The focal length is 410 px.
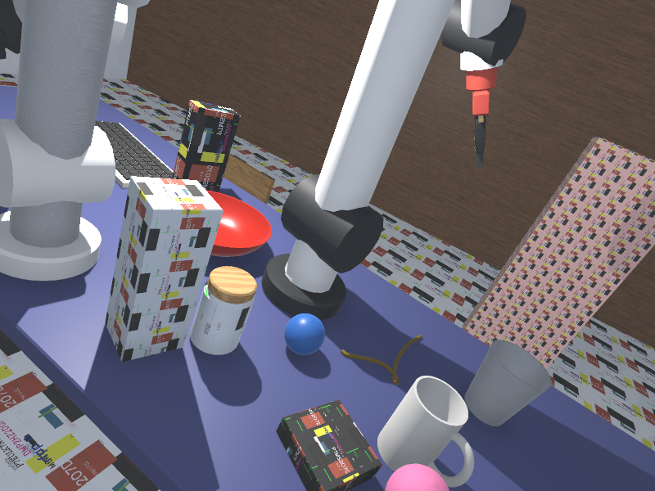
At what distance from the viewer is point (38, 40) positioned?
1.265ft

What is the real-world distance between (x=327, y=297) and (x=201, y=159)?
37.8 centimetres

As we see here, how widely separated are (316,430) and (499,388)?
10.91 inches

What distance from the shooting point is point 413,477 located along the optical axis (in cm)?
39.4

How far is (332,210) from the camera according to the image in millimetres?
580

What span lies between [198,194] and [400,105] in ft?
0.89

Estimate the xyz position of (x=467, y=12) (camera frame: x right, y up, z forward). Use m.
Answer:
(0.250, 0.417, 0.727)

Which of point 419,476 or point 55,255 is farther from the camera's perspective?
point 55,255

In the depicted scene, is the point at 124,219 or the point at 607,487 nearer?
the point at 124,219

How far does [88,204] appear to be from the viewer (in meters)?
0.68

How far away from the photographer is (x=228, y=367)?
0.50 meters

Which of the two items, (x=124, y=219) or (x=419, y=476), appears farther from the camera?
(x=124, y=219)

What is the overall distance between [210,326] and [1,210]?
0.38 meters

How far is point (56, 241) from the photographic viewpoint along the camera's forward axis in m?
0.51

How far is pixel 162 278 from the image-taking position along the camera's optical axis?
16.41 inches

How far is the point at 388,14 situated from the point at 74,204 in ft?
1.45

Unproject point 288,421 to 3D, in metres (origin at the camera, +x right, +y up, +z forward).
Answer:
(-0.042, -0.189, 0.437)

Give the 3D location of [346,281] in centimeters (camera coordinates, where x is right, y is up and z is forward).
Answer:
(3.7, -6.9, 78.9)

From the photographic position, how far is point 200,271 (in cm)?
44.3

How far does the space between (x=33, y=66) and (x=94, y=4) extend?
3.45 inches

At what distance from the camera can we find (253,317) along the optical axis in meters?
0.60

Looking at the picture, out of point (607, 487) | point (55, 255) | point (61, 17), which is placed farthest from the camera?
point (607, 487)

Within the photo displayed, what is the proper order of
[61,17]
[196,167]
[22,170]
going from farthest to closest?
[196,167]
[22,170]
[61,17]
